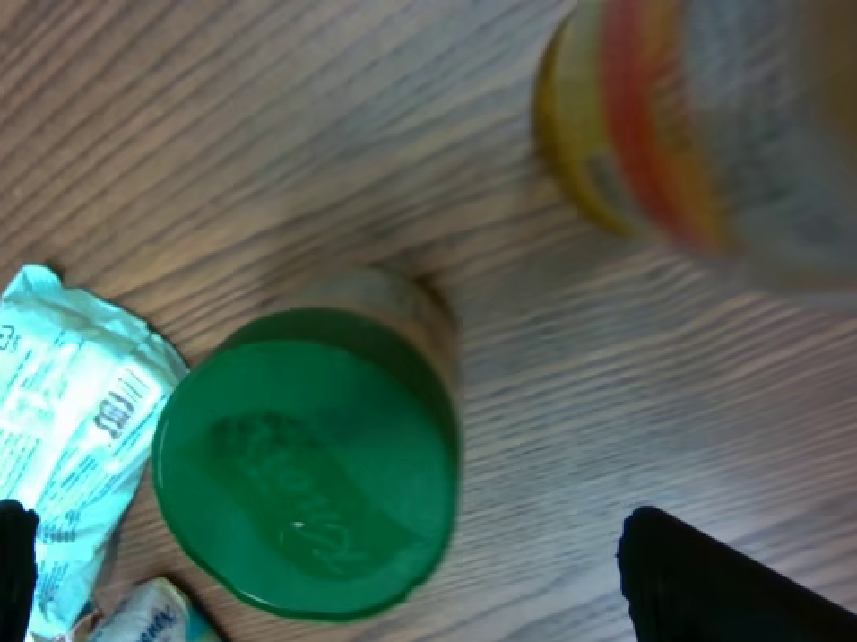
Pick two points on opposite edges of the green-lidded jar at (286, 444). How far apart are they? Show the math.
True span ≈ 6.2 cm
Edges: (155, 444), (459, 444)
Span in the image = 459 - 155 = 304 px
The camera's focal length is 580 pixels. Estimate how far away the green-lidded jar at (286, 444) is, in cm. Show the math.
Depth = focal length · true span / span in the image = 580 · 6.2 / 304 = 11.8 cm
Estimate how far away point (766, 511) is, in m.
0.186
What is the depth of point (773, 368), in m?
0.174
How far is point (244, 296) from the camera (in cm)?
20.1
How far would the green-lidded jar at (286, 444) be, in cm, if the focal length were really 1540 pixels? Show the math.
Depth = focal length · true span / span in the image = 1540 · 6.2 / 304 = 31.4 cm
